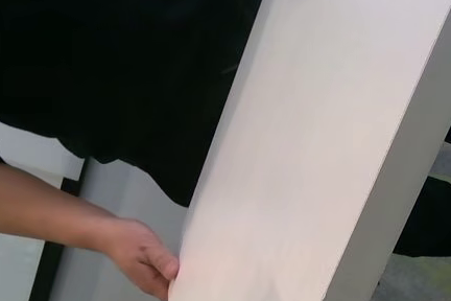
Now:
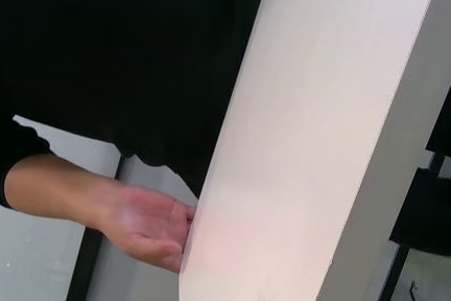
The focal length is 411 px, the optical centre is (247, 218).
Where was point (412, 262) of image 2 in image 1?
hidden
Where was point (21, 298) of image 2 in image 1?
out of view
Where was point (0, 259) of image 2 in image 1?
out of view
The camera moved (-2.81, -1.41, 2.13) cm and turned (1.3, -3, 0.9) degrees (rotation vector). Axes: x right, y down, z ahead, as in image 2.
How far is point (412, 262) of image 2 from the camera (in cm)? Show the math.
Match in image 1: hidden, so can't triangulate
Depth by eye ≈ 140.1 cm
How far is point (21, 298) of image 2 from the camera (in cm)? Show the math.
Match in image 1: out of view, so can't triangulate
Depth by eye ≈ 121.2 cm
